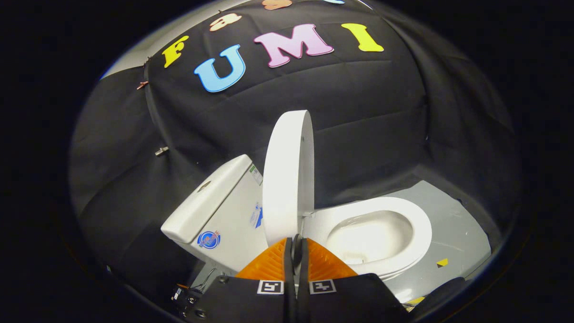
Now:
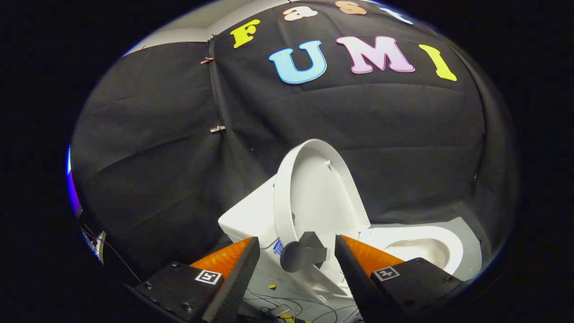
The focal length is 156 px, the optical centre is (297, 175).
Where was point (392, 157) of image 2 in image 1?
[326, 139]
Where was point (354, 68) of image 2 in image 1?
[271, 63]
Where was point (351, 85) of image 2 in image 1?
[271, 79]
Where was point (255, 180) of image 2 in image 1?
hidden
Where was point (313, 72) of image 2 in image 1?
[234, 76]
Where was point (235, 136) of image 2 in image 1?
[179, 153]
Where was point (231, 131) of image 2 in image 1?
[174, 149]
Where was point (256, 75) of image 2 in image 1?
[185, 91]
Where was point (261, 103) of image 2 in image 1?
[193, 117]
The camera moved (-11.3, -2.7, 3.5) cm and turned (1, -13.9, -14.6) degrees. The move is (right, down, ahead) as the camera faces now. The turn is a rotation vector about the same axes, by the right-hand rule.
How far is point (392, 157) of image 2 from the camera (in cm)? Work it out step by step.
In image 1: (326, 139)
Lens distortion: too large to triangulate
Estimated depth ~ 74.3 cm
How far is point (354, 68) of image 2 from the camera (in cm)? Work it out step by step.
In image 1: (271, 63)
Lens distortion: too large to triangulate
Estimated depth ~ 58.7 cm
